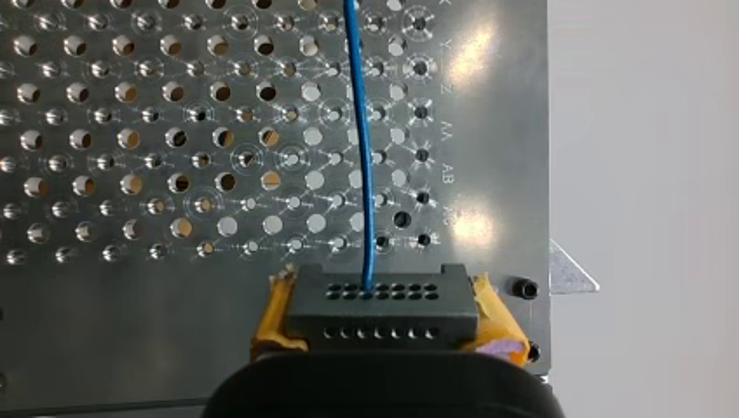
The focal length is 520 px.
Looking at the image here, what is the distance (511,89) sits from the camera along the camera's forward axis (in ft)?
0.816

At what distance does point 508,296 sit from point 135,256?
173 mm

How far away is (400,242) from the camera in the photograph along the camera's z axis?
0.247 m

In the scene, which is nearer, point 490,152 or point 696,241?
point 490,152

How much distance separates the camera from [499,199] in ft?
0.823

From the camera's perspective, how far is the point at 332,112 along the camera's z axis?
24.2 cm

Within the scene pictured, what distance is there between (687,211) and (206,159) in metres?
0.247

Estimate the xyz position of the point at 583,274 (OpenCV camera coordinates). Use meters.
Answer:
(0.110, 0.026, 0.275)

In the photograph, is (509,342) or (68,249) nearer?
(509,342)

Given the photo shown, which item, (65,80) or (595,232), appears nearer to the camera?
(65,80)

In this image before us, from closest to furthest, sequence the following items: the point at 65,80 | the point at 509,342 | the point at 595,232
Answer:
the point at 509,342 → the point at 65,80 → the point at 595,232

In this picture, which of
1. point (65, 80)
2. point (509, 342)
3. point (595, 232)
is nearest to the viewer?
point (509, 342)

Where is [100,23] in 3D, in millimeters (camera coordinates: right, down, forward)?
(-117, -87, 227)

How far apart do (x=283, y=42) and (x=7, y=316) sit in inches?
6.71

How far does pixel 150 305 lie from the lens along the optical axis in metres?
0.236

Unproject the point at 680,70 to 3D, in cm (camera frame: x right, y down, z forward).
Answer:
(16.0, -7.9, 27.2)

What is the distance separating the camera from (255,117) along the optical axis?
23.6 centimetres

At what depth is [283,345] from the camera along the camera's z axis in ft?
0.361

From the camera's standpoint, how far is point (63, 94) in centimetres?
22.7

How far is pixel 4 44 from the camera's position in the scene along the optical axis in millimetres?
224

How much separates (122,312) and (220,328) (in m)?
0.043

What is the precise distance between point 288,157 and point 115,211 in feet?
0.259

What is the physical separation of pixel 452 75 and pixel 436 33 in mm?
20
